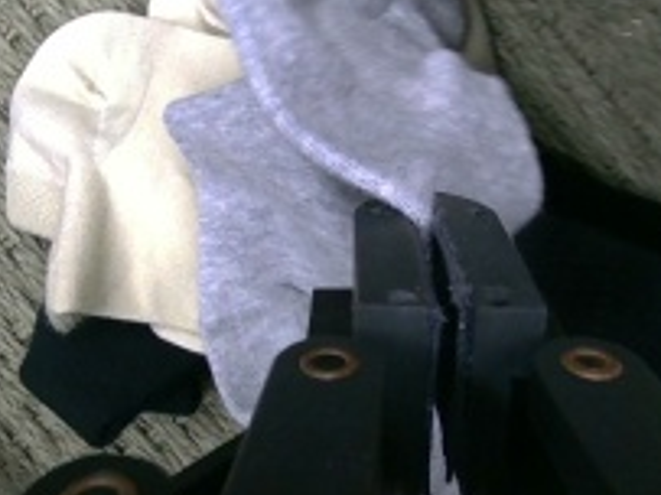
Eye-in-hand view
[INFO] the grey sock near 353,96 range from camera: 15 cm.
[INFO] camera range to point 584,363: 7 cm.
[INFO] which farther point 597,21 or point 558,464: Point 597,21.
[INFO] point 613,86 camera range: 20 cm.
[INFO] point 135,424–the grey sock near 353,96 distance: 13 cm.
[INFO] point 613,86 distance from point 558,464: 16 cm.
[INFO] camera range to point 135,424: 22 cm.
[INFO] Euclidean distance point 125,11 to point 584,363: 19 cm.
